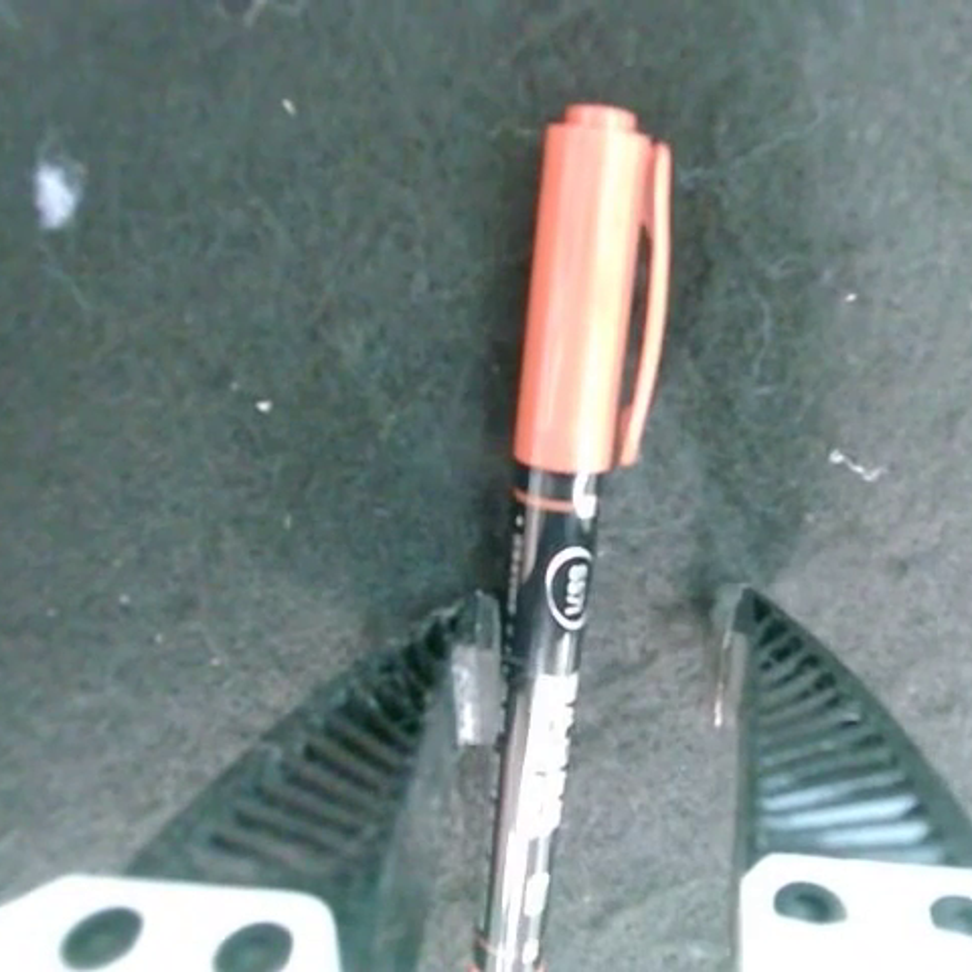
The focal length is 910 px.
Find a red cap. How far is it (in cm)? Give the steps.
Position in the image: (604, 181)
Edge pixels: (580, 472), (617, 107)
Size in the image = sqrt((617 - 580)**2 + (472 - 107)**2) = 367 px
Physical size ~ 4.3 cm
Distance = focal length * physical size / size in the image = 910 * 4.3 / 367 = 10.7 cm
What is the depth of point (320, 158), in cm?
10.9
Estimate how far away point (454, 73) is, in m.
0.11
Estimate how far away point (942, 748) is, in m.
0.15
